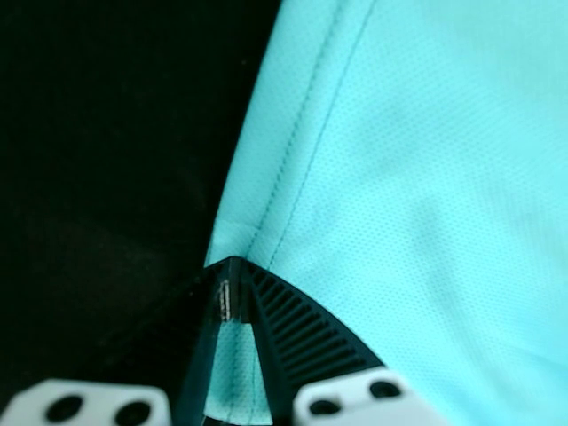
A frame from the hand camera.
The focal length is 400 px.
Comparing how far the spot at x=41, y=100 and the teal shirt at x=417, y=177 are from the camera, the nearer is the spot at x=41, y=100.
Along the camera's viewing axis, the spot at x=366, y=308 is 14.0 centimeters out.
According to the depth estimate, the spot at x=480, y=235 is 13.9 centimeters from the camera.
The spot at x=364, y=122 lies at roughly 12.3 centimeters from the camera.
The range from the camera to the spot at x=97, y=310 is 13.2 centimeters.
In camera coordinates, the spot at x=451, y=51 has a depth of 12.1 centimeters.
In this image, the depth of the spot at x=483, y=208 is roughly 13.6 centimeters.
